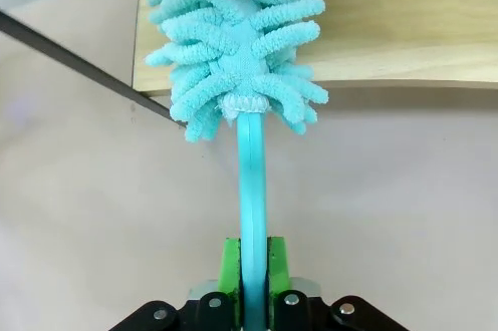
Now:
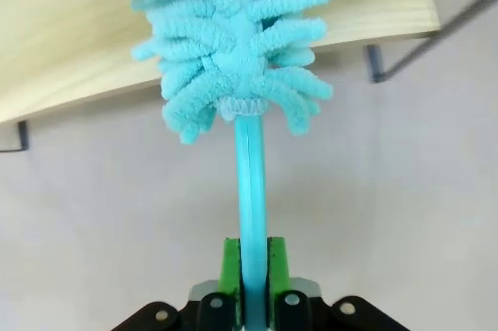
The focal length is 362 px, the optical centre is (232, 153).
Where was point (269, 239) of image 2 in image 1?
on the gripper
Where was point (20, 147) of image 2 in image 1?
hidden
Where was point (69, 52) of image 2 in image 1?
[451, 34]
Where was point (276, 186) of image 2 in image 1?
[477, 208]
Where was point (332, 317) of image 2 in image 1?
on the gripper
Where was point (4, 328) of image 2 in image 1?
out of view
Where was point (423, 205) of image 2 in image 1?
out of view
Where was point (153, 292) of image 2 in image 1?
hidden
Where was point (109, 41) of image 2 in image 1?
[490, 39]
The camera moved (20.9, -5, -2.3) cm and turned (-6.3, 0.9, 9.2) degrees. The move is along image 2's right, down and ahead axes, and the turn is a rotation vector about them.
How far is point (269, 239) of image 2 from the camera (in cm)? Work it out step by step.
In image 1: it moves with the camera, so can't triangulate
Depth ≈ 13.3 cm
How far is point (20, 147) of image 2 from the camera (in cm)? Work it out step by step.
In image 1: hidden, so can't triangulate
Depth ≈ 38.9 cm
